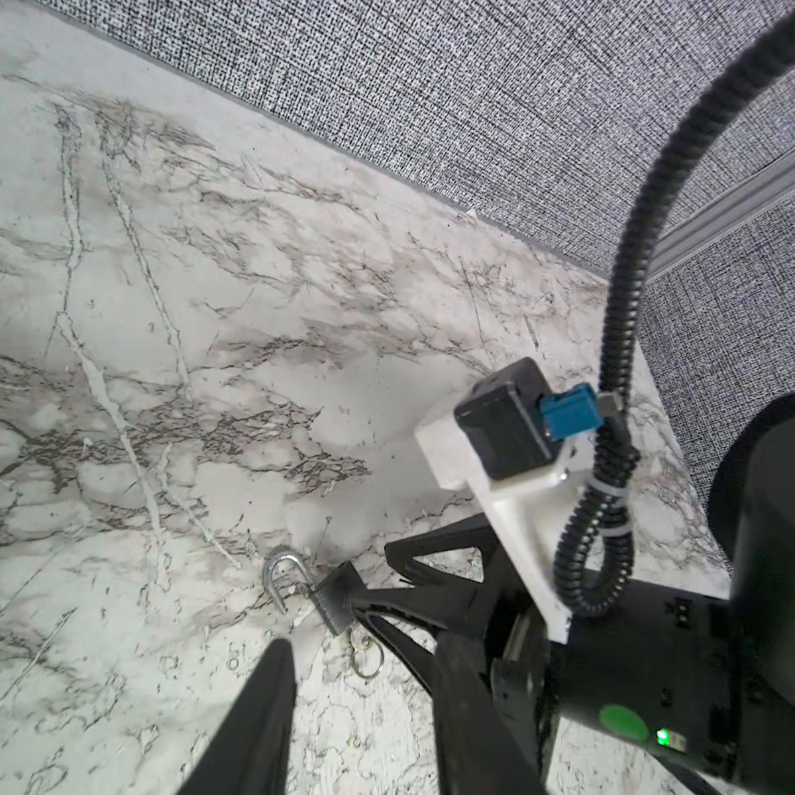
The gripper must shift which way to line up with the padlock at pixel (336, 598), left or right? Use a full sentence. From the hand's current position, the padlock at pixel (336, 598) is to the left.
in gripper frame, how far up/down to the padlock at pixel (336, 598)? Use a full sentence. The gripper's vertical error to the padlock at pixel (336, 598), expressed in its own frame, is 13.1 cm down.
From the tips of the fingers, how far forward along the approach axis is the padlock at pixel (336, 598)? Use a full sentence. Only counting the approach direction, the padlock at pixel (336, 598) is forward of the fingertip plane by 13.2 cm.
